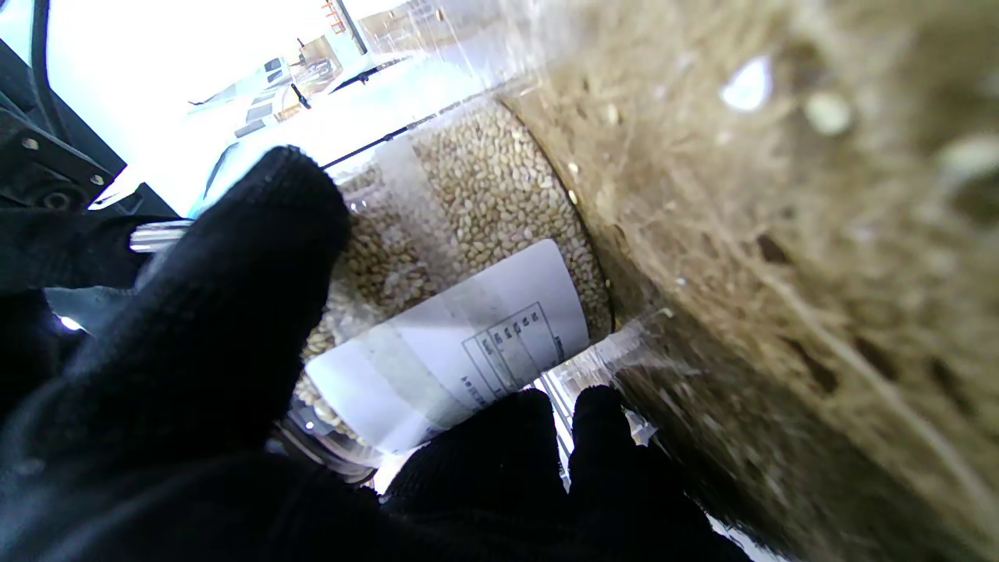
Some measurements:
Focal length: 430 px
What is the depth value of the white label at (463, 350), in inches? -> Roughly 3.8 inches.
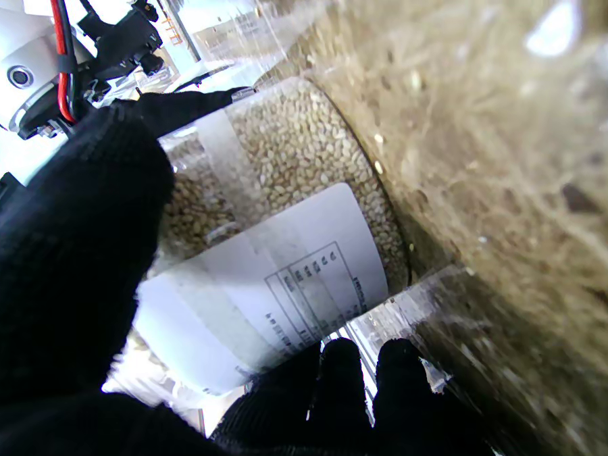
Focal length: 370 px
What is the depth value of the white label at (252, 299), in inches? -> Roughly 3.5 inches.
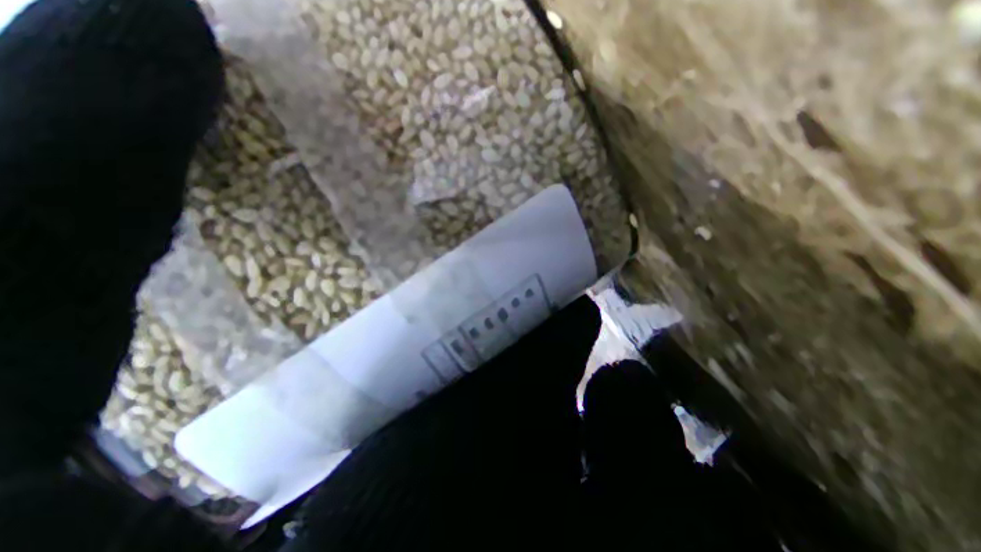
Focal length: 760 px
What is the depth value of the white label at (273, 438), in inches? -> Roughly 4.0 inches.
